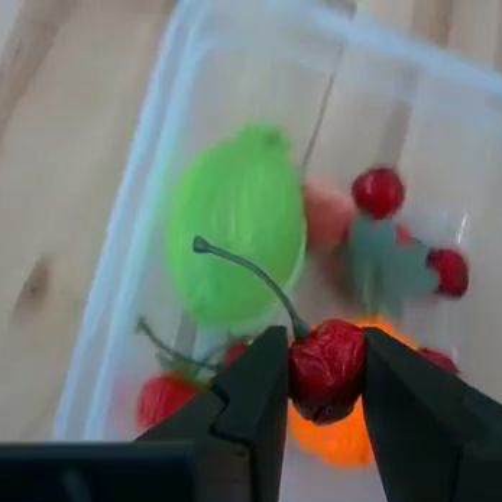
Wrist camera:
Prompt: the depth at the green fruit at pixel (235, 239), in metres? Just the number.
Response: 0.148

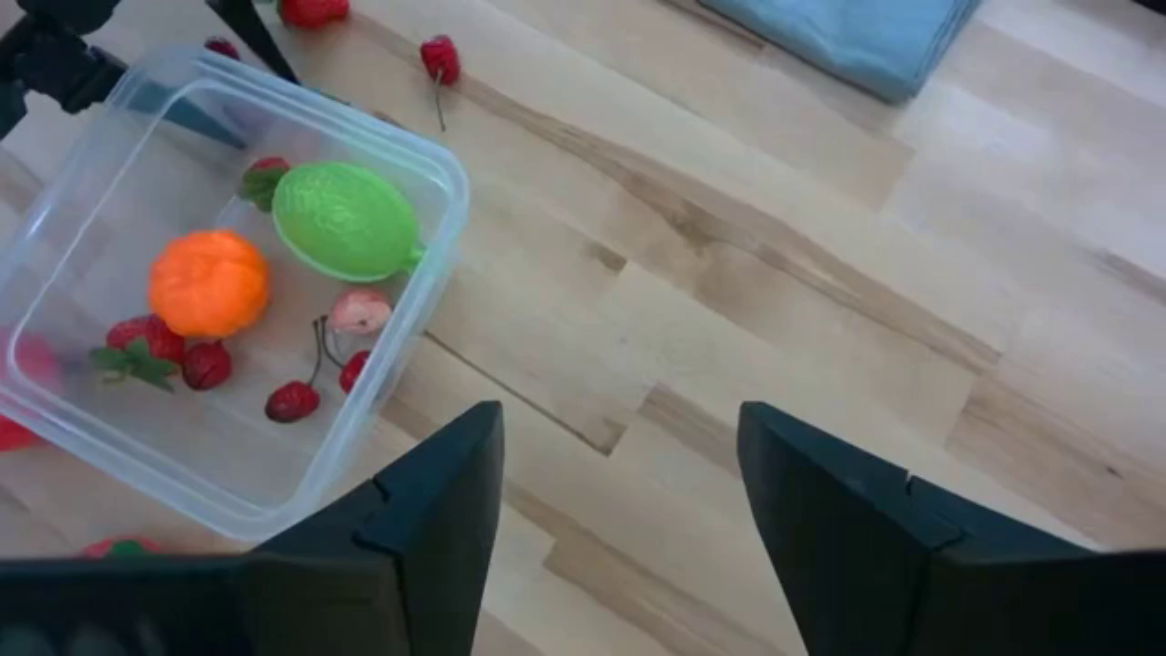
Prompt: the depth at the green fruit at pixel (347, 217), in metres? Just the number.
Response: 0.258

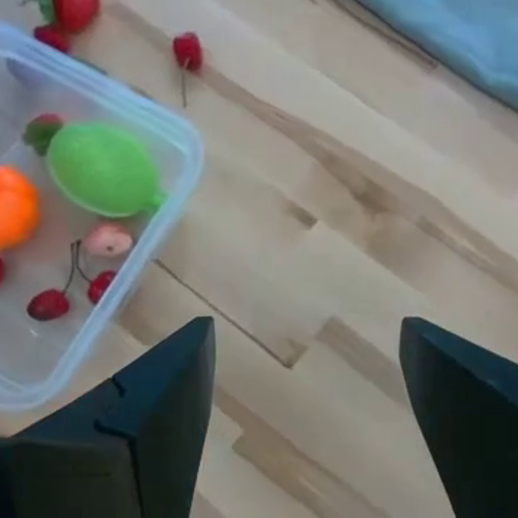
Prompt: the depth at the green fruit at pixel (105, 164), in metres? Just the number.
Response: 0.264

